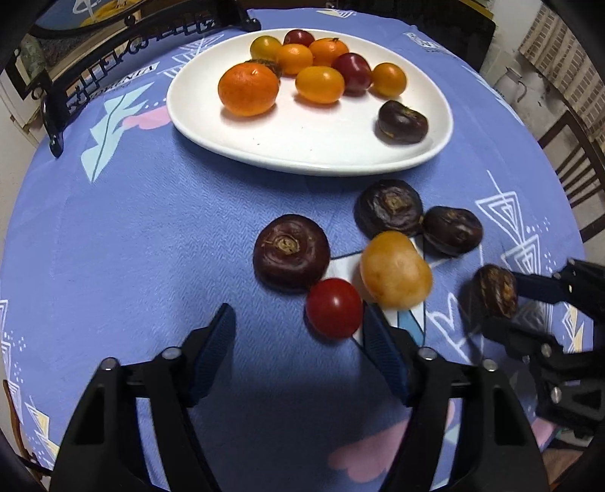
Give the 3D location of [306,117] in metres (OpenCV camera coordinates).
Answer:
(0.006, -0.104, 0.165)

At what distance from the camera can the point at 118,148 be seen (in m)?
0.162

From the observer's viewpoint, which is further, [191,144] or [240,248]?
[191,144]

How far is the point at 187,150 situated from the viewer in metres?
0.158

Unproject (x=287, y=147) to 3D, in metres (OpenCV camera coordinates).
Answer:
(-0.008, -0.071, 0.151)

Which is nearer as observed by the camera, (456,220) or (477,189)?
(456,220)

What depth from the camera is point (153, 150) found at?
0.159 metres

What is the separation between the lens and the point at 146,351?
0.361 feet

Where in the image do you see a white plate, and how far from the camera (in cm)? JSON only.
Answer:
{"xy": [303, 151], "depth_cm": 15.0}

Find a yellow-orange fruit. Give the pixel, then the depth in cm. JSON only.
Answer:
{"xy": [395, 271], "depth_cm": 10.0}

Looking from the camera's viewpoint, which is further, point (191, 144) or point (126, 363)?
point (191, 144)

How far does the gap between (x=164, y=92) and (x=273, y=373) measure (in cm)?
29.7

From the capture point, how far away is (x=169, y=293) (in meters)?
0.123

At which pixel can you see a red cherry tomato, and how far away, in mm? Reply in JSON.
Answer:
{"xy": [334, 307], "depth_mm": 102}

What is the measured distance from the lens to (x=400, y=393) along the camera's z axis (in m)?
0.065

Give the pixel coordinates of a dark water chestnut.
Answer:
(494,291)

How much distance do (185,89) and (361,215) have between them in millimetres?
182

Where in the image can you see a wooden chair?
(575, 151)

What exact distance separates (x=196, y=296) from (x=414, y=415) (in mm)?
121

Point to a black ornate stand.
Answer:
(55, 108)

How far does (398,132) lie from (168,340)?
206 millimetres

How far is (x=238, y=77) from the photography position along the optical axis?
0.127 metres

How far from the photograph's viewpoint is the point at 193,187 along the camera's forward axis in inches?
5.81
